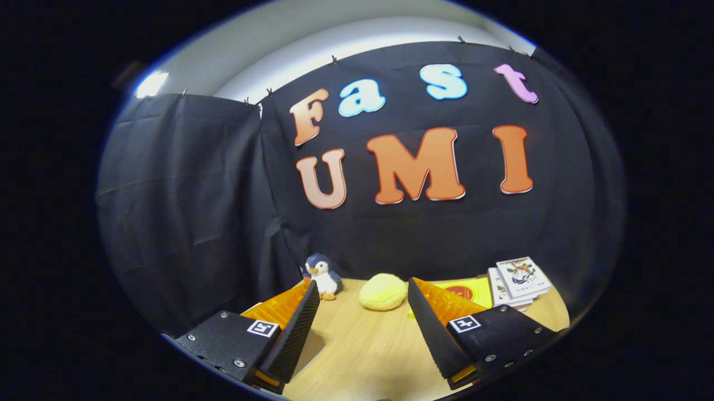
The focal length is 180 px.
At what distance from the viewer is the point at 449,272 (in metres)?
0.689

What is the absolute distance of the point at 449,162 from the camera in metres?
0.628

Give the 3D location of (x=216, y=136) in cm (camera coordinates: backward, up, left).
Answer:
(-85.6, 55.4, 99.0)

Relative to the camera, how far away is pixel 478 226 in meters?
0.612

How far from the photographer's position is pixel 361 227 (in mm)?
867

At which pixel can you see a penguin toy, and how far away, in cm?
(322, 276), 68.3 cm

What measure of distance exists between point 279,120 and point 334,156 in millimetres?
628

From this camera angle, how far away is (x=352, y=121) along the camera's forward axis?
2.590 ft

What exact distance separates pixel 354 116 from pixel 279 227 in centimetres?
88.0

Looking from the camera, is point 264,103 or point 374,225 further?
point 264,103

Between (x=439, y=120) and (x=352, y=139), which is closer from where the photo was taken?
(x=439, y=120)

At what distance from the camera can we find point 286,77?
100.9cm

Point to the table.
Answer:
[357, 356]

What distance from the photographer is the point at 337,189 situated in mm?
894

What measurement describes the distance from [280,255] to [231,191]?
573 millimetres

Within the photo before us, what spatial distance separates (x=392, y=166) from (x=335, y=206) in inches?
14.66

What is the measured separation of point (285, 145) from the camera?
40.96 inches

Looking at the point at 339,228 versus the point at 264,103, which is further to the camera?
the point at 264,103

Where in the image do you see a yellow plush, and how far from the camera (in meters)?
[382, 292], 0.536 meters

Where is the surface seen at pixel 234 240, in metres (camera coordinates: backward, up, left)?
(-0.886, -0.224, 0.762)
